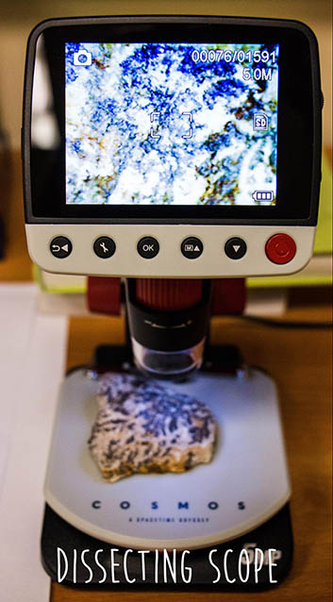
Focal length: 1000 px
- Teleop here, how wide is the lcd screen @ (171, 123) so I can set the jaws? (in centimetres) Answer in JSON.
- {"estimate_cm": 7.2}
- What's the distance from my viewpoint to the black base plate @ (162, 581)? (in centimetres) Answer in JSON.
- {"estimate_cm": 38.3}
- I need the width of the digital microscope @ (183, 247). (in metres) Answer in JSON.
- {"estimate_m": 0.096}
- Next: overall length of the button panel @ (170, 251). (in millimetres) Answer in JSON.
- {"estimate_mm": 97}
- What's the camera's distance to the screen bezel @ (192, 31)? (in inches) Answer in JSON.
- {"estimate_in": 13.2}
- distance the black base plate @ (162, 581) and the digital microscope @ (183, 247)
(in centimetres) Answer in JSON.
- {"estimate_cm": 13.3}
